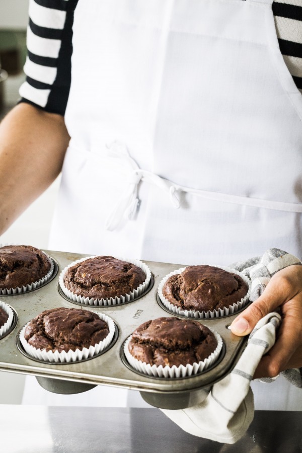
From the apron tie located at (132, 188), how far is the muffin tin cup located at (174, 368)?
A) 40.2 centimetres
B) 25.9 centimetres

B

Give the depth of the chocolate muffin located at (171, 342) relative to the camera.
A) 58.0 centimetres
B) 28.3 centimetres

A

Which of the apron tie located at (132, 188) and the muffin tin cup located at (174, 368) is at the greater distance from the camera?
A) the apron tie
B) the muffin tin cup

A

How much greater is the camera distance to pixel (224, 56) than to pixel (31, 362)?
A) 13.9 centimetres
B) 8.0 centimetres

A

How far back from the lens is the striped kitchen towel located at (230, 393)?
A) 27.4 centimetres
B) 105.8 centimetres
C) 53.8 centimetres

C

